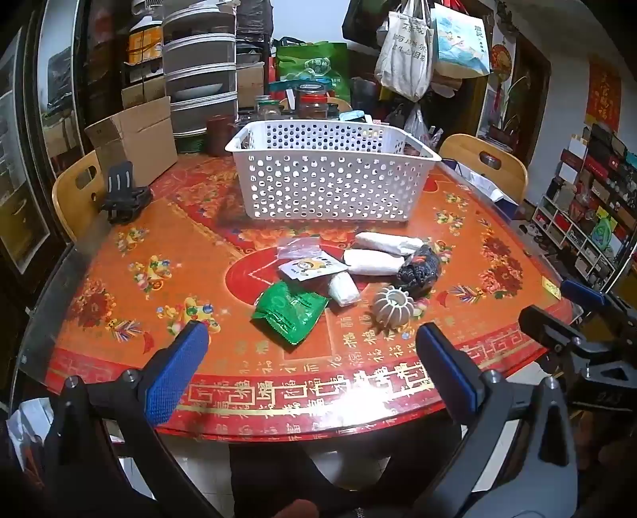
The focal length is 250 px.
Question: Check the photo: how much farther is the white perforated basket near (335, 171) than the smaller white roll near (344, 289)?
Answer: 0.052 metres

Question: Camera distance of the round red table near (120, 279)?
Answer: 0.267 metres

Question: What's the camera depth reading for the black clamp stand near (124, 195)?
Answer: 0.352 metres

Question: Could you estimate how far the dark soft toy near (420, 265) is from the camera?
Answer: 0.253 metres

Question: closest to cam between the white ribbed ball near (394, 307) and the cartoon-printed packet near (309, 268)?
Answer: The white ribbed ball

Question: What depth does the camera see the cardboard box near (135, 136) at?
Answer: 0.389 metres

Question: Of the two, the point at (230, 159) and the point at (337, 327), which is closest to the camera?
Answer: The point at (337, 327)

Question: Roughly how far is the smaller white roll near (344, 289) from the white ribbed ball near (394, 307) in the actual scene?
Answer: 0.056 metres

